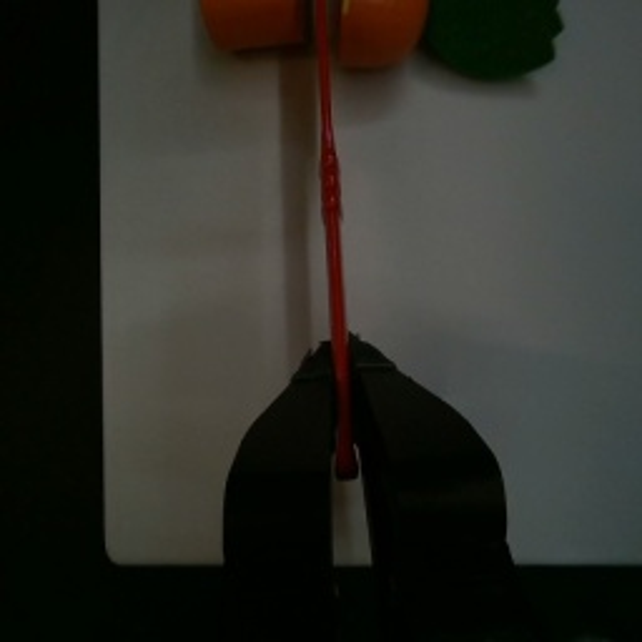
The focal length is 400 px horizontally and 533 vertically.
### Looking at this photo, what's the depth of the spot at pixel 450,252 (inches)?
That's 6.2 inches.

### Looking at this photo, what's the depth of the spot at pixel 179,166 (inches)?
That's 6.2 inches.

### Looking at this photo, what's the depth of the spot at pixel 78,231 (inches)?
That's 6.3 inches.

